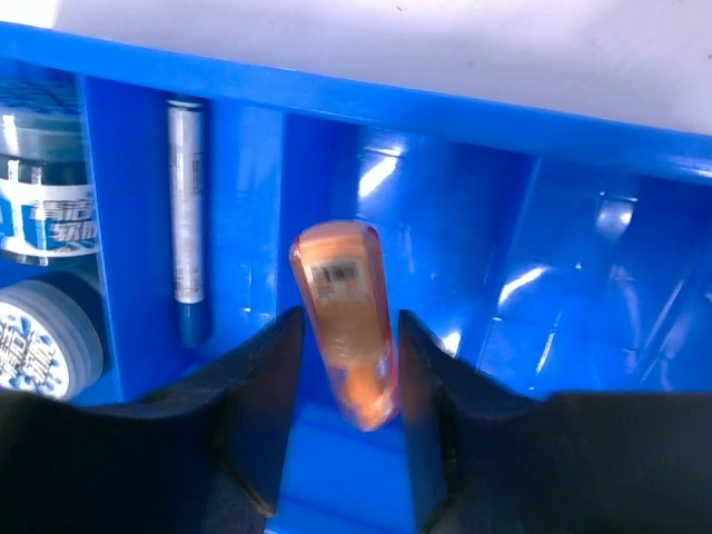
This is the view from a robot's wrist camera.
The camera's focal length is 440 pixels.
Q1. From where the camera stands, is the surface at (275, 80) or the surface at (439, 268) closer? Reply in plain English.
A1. I'd say the surface at (275, 80).

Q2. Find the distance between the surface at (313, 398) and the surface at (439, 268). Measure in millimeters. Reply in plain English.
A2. About 116 mm apart.

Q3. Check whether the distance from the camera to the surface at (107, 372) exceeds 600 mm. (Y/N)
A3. N

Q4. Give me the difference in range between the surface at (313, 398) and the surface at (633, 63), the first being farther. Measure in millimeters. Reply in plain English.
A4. Around 98 mm deeper.

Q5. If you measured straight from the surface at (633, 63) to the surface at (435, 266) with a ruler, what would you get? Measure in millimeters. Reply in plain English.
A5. My estimate is 113 mm.

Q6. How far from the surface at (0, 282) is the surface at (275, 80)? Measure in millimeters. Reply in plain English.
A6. The distance is about 199 mm.

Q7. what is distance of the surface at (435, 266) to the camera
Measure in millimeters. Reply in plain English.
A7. It's 210 mm away.

